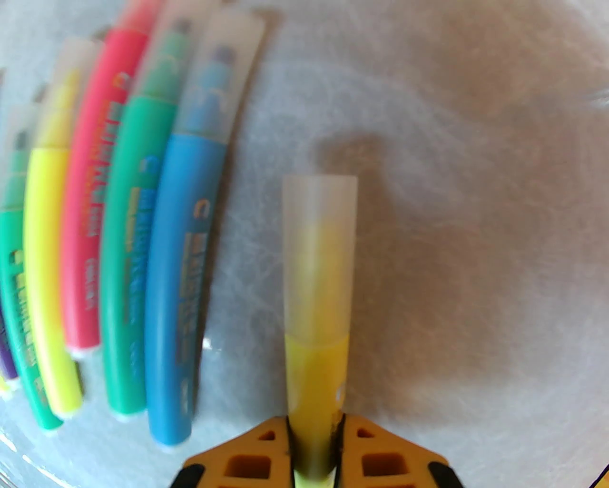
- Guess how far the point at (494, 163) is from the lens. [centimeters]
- I'd say 8.5 centimeters.
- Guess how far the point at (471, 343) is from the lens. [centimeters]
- I'd say 9.8 centimeters.
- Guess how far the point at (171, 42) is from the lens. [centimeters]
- I'd say 7.0 centimeters.
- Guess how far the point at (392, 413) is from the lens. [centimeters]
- I'd say 10.3 centimeters.
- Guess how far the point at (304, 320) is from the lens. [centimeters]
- I'd say 6.5 centimeters.
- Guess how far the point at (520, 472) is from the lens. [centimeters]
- I'd say 12.7 centimeters.
